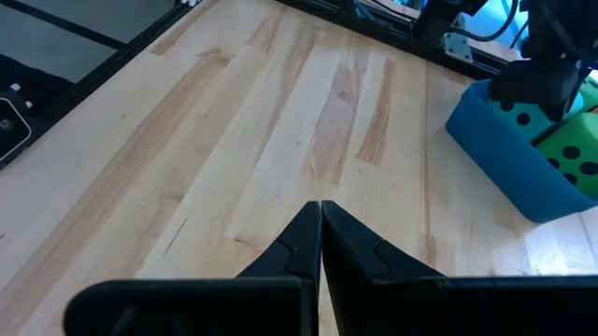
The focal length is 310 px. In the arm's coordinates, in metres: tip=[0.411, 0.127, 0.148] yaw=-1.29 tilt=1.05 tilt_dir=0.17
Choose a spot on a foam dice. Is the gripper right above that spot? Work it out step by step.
Foam dice: at (567, 148)
Spot straight below the gripper: (271, 320)
Offset right in the image: about 0.339 m
Offset up in the image: about 0.190 m
Image right, in the arm's axes = (cos(yaw), sin(yaw)) = (cos(-1.29), sin(-1.29)) = (0.277, -0.961)
Image up, in the arm's axes = (-sin(yaw), cos(yaw)) = (0.961, 0.277)
Move = offset right * image right + offset up * image up = 0.339 * (0.277, -0.961) + 0.190 * (0.961, 0.277) = (0.276, -0.273) m
Target = tip + move = (0.411, 0.127) + (0.276, -0.273) = (0.687, -0.146) m
Distance to move = sqrt(0.276^2 + (-0.273)^2) = 0.388 m
Lined up (within 0.02 m)? 0.388 >= 0.02, so no
